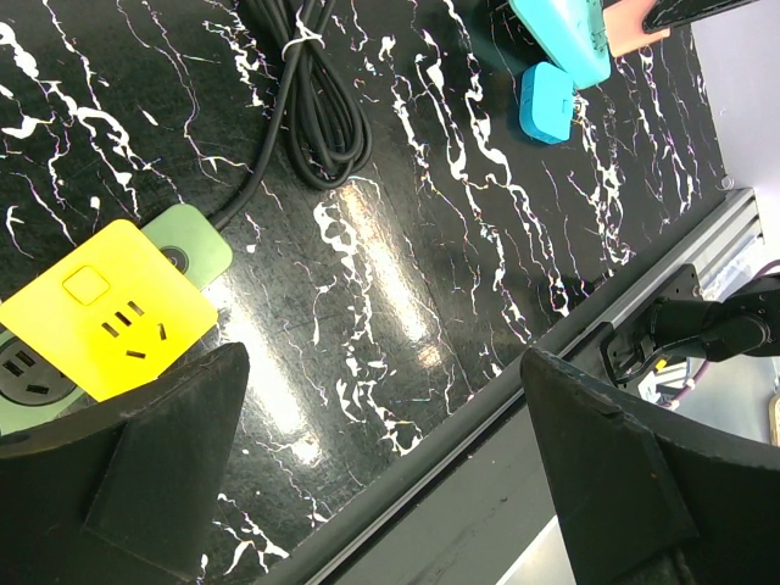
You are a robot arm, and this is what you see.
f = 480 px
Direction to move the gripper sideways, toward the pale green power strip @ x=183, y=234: left.
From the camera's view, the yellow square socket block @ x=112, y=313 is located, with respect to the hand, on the left.
